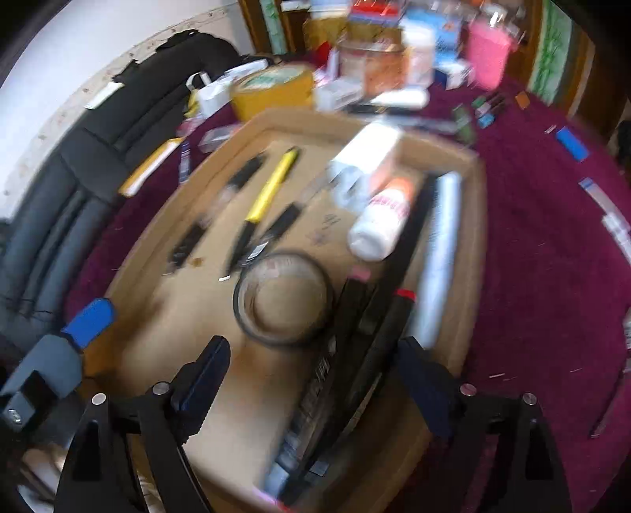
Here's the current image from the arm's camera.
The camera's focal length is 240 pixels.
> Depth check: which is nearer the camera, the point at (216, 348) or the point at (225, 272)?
the point at (216, 348)
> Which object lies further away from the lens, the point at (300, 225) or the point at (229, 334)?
the point at (300, 225)
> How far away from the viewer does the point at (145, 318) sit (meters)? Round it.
0.16 metres
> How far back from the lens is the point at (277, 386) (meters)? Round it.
0.13 metres
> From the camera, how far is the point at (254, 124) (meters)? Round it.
0.20 metres
